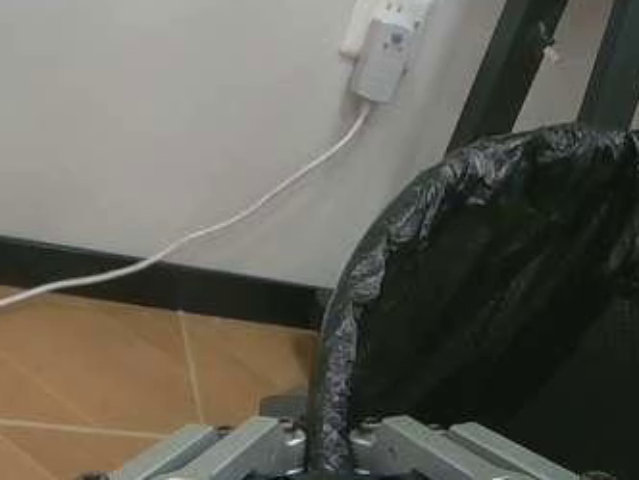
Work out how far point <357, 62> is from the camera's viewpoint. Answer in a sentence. The depth of point <357, 62> is 84.4 cm.
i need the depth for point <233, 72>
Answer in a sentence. In this image, the depth of point <233, 72> is roughly 82.3 cm.
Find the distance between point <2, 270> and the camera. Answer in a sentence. The distance from the camera to point <2, 270> is 84.7 cm.
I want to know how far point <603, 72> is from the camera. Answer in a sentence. In camera coordinates, point <603, 72> has a depth of 62.1 cm.
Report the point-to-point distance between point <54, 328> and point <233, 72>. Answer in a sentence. The 3D distance between point <54, 328> and point <233, 72> comes to 34.4 cm.
